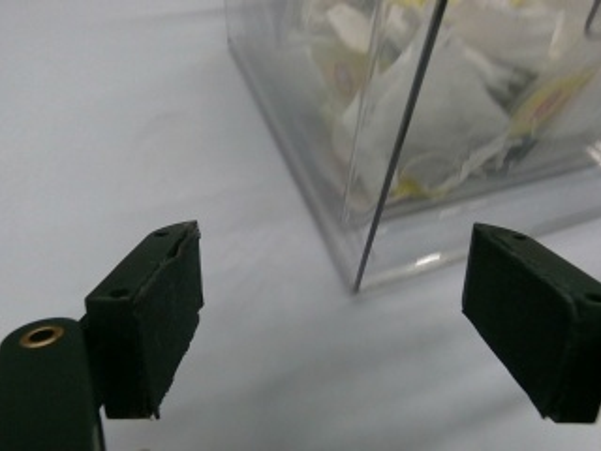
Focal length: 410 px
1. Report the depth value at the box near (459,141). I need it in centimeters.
14.7 cm
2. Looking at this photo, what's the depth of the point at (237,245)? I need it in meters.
0.161 m
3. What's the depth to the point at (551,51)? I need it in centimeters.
12.9 cm
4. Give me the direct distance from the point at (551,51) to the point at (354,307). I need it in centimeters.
10.5 cm
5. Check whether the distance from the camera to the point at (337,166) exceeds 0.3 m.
no
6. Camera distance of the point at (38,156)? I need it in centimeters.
18.6 cm
